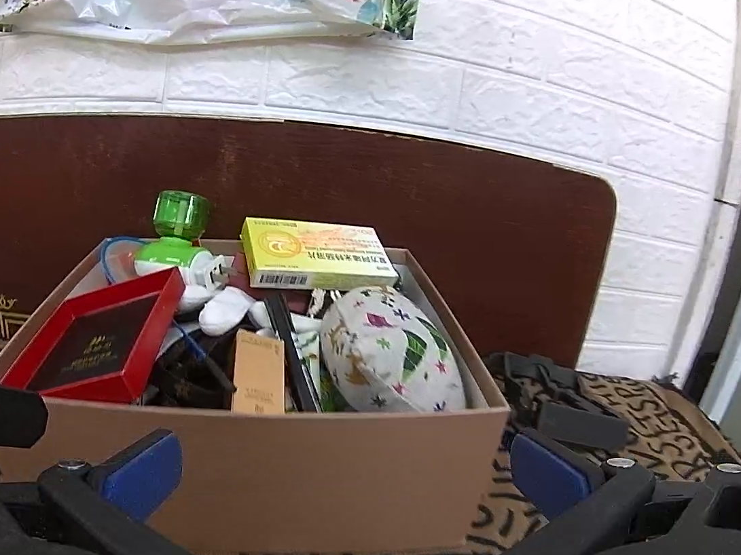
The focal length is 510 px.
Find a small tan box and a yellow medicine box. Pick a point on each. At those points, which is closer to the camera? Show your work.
Small tan box: pixel (257, 371), depth: about 28.7 cm
Yellow medicine box: pixel (318, 252), depth: about 41.0 cm
Depths: 28.7 < 41.0
Answer: small tan box
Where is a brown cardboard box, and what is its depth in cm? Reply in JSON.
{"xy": [335, 469], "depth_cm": 26.3}
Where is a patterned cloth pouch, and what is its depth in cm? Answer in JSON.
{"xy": [390, 351], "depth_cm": 27.2}
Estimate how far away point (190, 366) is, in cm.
30.7
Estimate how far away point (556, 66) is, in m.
0.483
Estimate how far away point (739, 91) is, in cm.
48.9
